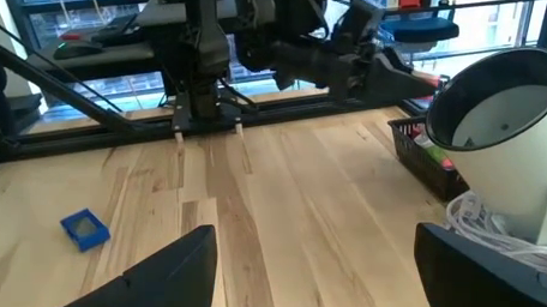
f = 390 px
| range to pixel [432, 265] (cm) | 9 |
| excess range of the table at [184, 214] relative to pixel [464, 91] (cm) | 13 |
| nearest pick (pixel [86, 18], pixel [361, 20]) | pixel [361, 20] |
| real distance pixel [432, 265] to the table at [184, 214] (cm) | 42 |
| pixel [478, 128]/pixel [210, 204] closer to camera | pixel [478, 128] |
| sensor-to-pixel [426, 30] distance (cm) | 284 |
